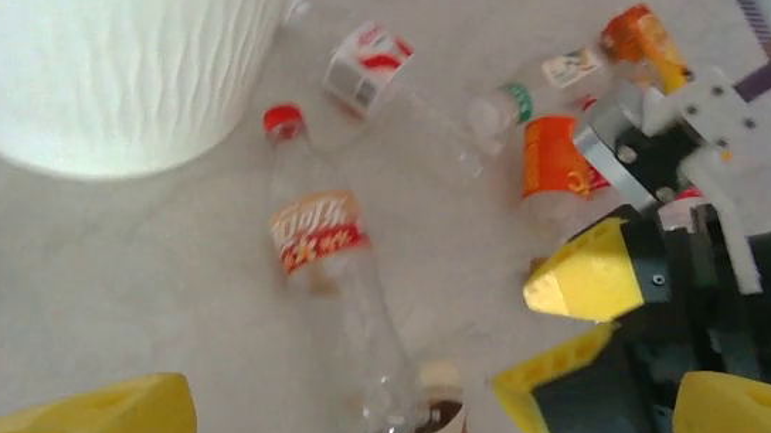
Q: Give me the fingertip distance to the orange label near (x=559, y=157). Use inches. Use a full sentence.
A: The distance separating the orange label near (x=559, y=157) from the fingertips is 16.1 inches.
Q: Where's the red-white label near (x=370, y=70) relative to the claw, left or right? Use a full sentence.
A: To grasp the red-white label near (x=370, y=70), the jaws have to slide left.
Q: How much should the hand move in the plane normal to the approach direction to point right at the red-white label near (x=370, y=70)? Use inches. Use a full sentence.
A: To center the red-white label near (x=370, y=70) on the tool axis, the gripper moves 1.8 inches left and 1.4 inches down.
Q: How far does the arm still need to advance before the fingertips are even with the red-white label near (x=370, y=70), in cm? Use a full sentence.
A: The gripper's remaining advance to be level with the red-white label near (x=370, y=70) is 37.1 centimetres.
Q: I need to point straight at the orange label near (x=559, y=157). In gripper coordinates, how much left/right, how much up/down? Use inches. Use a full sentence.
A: To center the orange label near (x=559, y=157) on the tool axis, the gripper moves 4.4 inches right and 4.4 inches down.
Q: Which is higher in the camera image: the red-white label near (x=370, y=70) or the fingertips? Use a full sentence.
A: In the camera image, the red-white label near (x=370, y=70) appears higher than the fingertips.
